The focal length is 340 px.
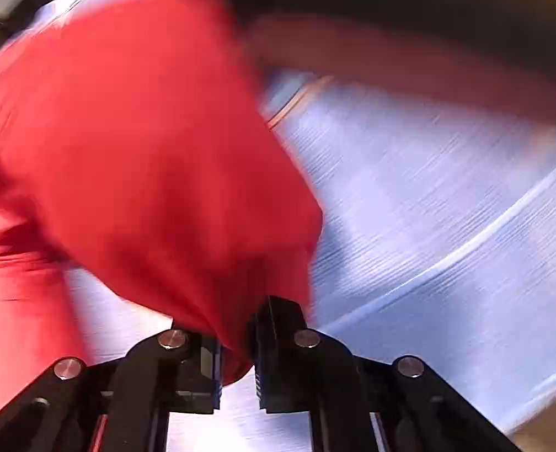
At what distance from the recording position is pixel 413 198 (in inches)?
7.26

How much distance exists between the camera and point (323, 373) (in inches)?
2.93

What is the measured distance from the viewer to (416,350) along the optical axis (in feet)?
0.599

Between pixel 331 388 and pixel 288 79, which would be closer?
pixel 331 388

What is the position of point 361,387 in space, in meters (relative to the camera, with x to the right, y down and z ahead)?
(0.020, 0.037, 0.069)

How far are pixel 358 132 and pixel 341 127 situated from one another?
1.1 centimetres

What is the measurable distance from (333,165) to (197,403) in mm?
156

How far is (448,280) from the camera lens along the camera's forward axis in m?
0.185

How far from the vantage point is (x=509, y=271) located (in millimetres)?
177

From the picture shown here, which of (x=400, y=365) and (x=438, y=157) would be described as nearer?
(x=400, y=365)

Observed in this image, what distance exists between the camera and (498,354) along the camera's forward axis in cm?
17.0

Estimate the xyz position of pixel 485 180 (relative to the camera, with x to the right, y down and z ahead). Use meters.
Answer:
(0.128, -0.023, 0.176)

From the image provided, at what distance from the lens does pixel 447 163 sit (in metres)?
0.183

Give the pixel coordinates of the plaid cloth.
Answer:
[458, 225]

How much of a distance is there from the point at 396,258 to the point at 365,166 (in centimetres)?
5.6

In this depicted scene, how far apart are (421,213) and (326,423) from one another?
0.150m

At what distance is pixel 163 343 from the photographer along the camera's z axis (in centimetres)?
8.2

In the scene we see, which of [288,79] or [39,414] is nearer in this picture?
[39,414]
